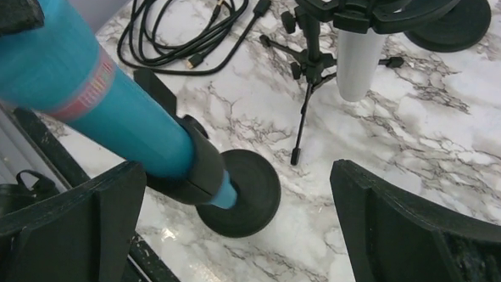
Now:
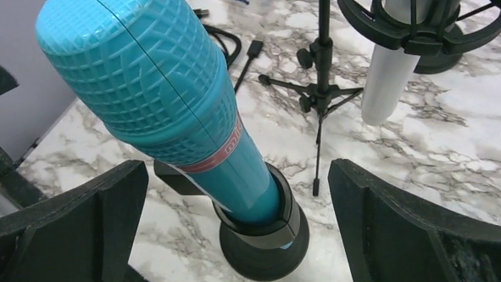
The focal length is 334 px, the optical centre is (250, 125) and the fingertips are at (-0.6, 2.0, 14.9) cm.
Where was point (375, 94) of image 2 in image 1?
[346, 70]
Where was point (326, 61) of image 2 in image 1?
[313, 27]
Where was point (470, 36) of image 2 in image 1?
[403, 15]
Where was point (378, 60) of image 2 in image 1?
[343, 33]
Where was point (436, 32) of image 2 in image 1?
[366, 6]
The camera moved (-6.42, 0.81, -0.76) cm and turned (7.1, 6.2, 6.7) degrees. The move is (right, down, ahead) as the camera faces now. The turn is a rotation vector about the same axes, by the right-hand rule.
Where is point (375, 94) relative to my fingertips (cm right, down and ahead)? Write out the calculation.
Same point in image 1: (346, 70)
Lens distortion: small
Corrected for the turn = (346, 70) rotated by (-7.1, -6.2, -6.7) degrees = (303, 104)
Shift in x = 303 - 375 = -72 px
Pixels from centre = 303 - 250 = 53 px
Depth = (focal length * move right - pixels from centre * move ahead) / shift = (334 * (-6.42) - 53 * (-0.76)) / (-72) = (-2144.28 - (-40.28)) / (-72) = -2104 / (-72) = 29.2 cm
Right of the camera = (x - centre x) * depth / focal length = (375 - 250) * 29.2 / 334 = 10.9 cm
Down from the camera = (y - centre y) * depth / focal length = (94 - 125) * 29.2 / 334 = -2.7 cm
Offset = (right, down, depth) - fingertips = (10.9, -2.7, 29.2) - (-0.6, 2.0, 14.9) = (11.5, -4.7, 14.3) cm
Between the fingers? no
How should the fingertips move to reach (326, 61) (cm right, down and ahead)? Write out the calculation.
Same point in image 1: (313, 27)
Lens distortion: small
Corrected for the turn = (313, 27) rotated by (-7.1, -6.2, -6.7) degrees = (266, 67)
Shift in x = 266 - 326 = -60 px
Pixels from centre = 266 - 250 = 16 px
Depth = (focal length * move right - pixels from centre * move ahead) / shift = (334 * (-6.42) - 16 * (-0.76)) / (-60) = (-2144.28 - (-12.16)) / (-60) = -2132.12 / (-60) = 35.5 cm
Right of the camera = (x - centre x) * depth / focal length = (326 - 250) * 35.5 / 334 = 8.1 cm
Down from the camera = (y - centre y) * depth / focal length = (61 - 125) * 35.5 / 334 = -6.8 cm
Offset = (right, down, depth) - fingertips = (8.1, -6.8, 35.5) - (-0.6, 2.0, 14.9) = (8.7, -8.8, 20.6) cm
Between the fingers? no
